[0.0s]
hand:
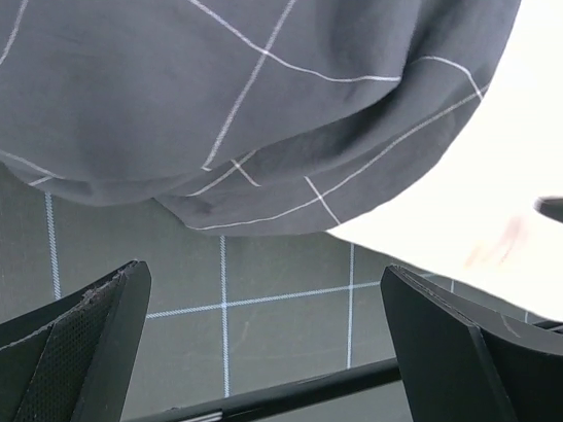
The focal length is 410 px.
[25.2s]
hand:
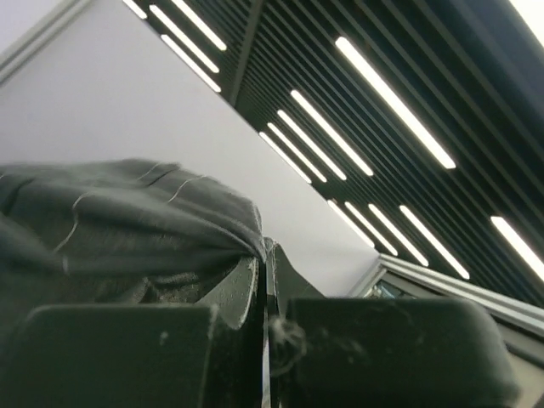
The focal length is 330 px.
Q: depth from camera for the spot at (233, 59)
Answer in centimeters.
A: 338.5
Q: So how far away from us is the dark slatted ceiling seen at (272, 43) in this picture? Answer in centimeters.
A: 263.2
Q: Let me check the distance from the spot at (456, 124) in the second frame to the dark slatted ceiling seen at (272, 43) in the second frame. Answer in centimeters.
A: 152.1
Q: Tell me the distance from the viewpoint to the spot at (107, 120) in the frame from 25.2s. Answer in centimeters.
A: 77.7
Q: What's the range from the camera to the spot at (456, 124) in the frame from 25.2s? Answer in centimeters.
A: 191.0
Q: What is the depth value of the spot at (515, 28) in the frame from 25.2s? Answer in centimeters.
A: 127.5
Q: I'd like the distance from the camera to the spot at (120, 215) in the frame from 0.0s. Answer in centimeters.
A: 24.9
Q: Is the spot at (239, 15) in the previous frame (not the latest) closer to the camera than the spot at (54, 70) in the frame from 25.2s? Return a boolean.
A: True
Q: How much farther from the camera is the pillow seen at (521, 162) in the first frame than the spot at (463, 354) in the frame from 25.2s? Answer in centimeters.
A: 24.3
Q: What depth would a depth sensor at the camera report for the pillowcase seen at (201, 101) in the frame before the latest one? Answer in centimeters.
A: 17.2
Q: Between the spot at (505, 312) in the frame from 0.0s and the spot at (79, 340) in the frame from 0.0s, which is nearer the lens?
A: spot at (79, 340) in the frame from 0.0s
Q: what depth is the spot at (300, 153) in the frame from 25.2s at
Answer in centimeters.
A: 415.8
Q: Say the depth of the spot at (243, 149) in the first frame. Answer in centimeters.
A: 18.1
